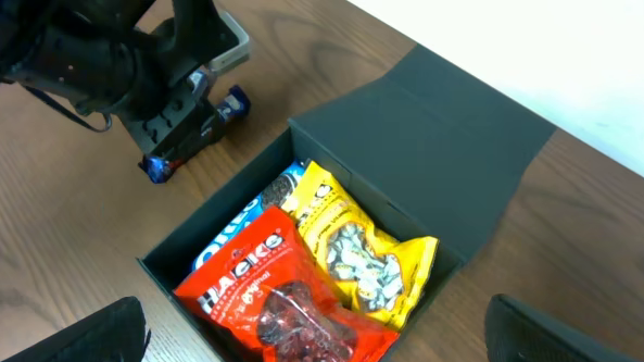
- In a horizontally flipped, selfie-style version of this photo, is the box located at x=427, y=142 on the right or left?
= left
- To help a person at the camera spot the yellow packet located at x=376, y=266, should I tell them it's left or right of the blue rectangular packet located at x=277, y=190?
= right
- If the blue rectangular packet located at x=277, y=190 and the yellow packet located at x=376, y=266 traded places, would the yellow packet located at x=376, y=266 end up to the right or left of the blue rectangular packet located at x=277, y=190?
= left
